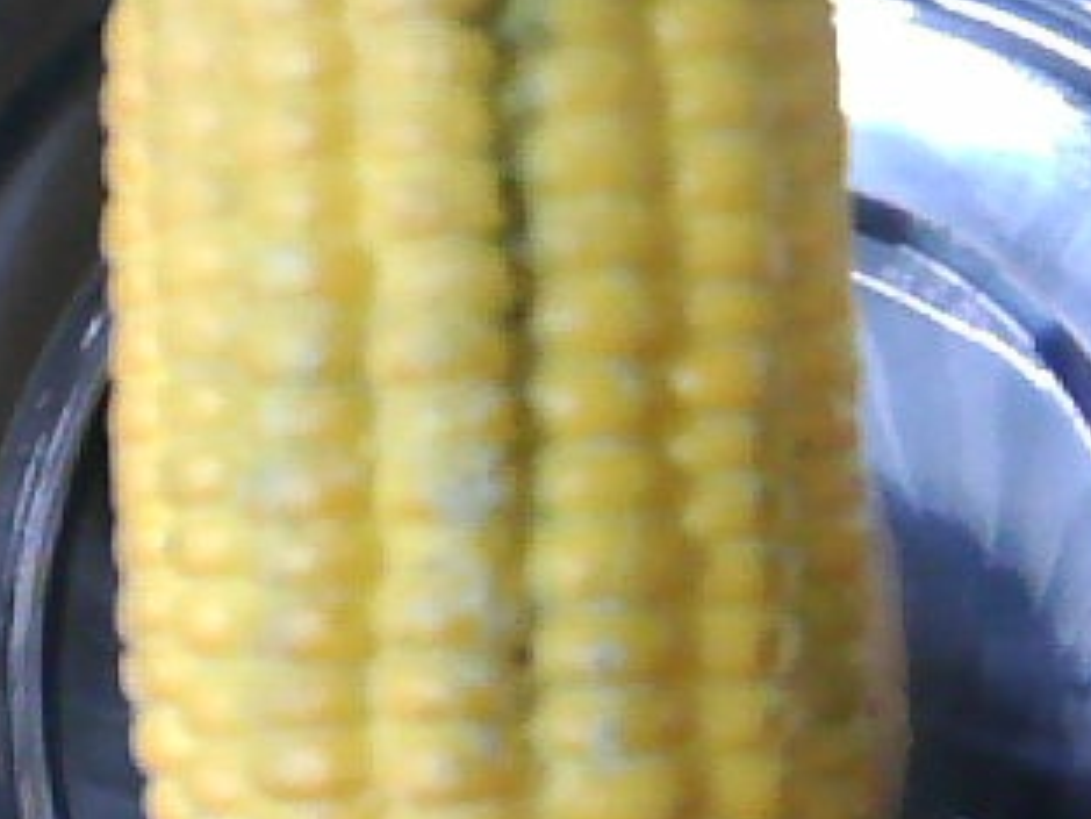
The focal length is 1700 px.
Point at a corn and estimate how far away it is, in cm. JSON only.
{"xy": [503, 604], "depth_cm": 8.0}
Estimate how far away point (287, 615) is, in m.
0.08
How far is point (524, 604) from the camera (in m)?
0.08
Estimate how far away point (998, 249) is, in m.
0.22
